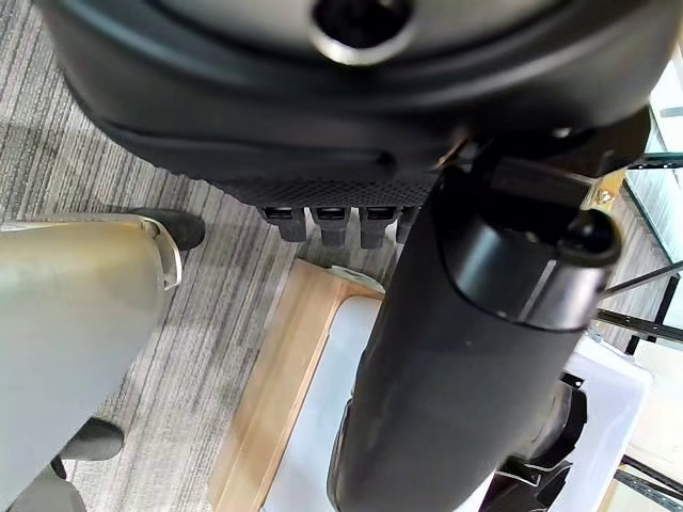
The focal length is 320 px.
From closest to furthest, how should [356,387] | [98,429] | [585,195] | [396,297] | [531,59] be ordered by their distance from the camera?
[531,59], [585,195], [396,297], [356,387], [98,429]

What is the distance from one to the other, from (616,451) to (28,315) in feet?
2.286

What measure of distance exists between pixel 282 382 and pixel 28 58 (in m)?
0.564

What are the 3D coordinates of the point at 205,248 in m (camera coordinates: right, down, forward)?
(-0.251, -0.033, 0.538)

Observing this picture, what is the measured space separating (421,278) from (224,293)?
55.4 cm

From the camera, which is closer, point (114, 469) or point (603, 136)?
point (603, 136)

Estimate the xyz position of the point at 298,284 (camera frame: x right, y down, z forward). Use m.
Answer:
(-0.108, 0.031, 0.598)

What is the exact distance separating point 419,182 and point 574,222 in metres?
0.037

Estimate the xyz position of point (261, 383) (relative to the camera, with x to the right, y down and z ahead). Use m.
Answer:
(-0.174, 0.213, 0.594)

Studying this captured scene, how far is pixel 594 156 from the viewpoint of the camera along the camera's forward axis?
2.48 inches

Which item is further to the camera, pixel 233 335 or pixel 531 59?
pixel 233 335

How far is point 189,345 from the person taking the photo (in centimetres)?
56.2

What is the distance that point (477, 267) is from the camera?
6.8 centimetres

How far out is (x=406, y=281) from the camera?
0.084 meters

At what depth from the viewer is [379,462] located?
0.342 ft

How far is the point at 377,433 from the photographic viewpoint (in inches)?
3.98

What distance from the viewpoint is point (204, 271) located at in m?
0.545

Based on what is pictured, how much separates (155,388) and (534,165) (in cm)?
65.6

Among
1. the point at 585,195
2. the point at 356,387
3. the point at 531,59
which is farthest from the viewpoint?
the point at 356,387

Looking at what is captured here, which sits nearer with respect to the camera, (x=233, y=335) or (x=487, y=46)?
(x=487, y=46)

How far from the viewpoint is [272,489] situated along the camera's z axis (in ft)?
1.755

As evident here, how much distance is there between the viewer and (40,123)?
0.417 metres

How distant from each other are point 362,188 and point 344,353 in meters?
0.422
